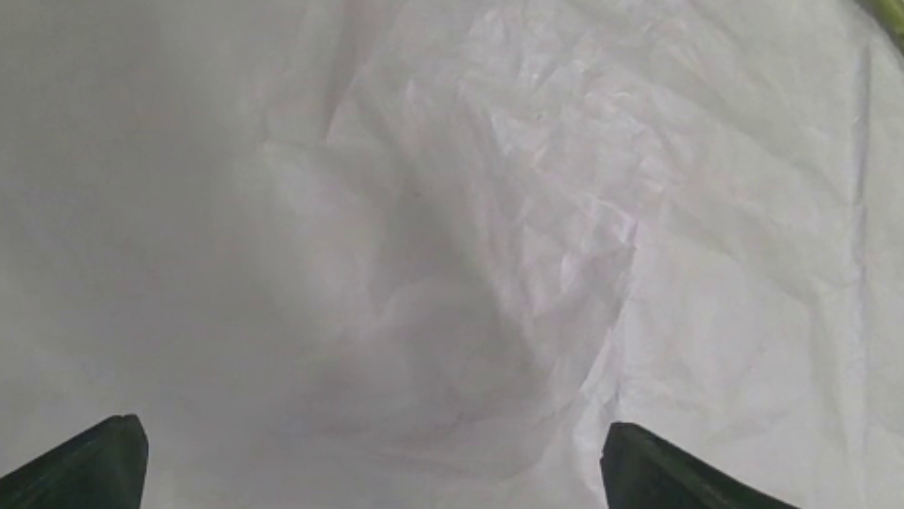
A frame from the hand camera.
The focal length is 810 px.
**Question:** Is my end effector aligned on the paper at (399, 173) inside 3 centimeters?
a) Yes
b) No
**Answer:** a

**Question:** What is the projected distance from the fingertips to the paper at (399, 173) along the approach direction?
a) 22.6 centimeters
b) 5.7 centimeters
c) 11.4 centimeters
d) 45.0 centimeters
**Answer:** b

